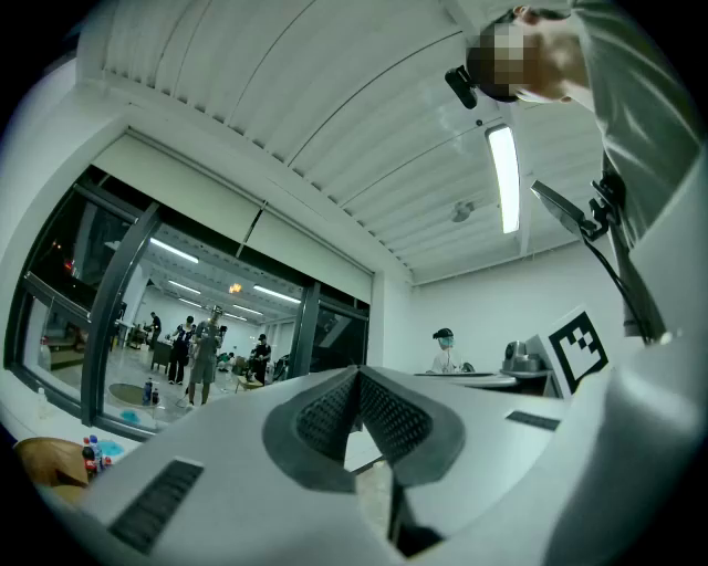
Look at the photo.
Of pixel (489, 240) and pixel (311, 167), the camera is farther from pixel (489, 240).
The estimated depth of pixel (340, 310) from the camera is 1.9m.
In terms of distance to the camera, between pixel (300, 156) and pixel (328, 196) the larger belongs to pixel (328, 196).
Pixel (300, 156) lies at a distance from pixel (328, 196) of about 0.5m.
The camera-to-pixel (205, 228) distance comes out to 1.2m.
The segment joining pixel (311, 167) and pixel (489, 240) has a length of 2.5m.
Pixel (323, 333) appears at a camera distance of 1.8m.
